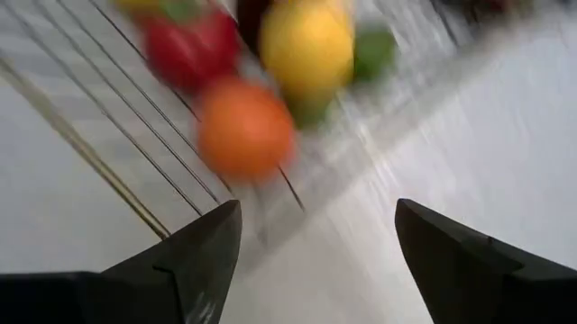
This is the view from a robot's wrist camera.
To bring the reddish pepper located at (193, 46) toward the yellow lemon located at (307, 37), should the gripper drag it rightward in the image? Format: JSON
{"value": "yes"}
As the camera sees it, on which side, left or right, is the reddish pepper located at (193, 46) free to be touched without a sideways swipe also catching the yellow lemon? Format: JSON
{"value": "left"}
